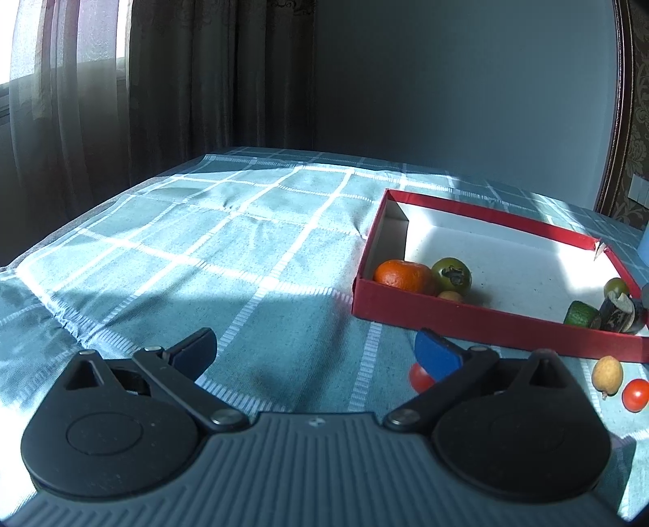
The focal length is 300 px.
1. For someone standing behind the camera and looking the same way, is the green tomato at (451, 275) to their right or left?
Right.
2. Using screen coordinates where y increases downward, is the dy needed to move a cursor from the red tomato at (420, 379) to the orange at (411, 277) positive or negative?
Negative.
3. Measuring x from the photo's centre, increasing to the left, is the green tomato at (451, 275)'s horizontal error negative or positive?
Negative.
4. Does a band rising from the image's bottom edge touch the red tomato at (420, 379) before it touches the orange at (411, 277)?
Yes.
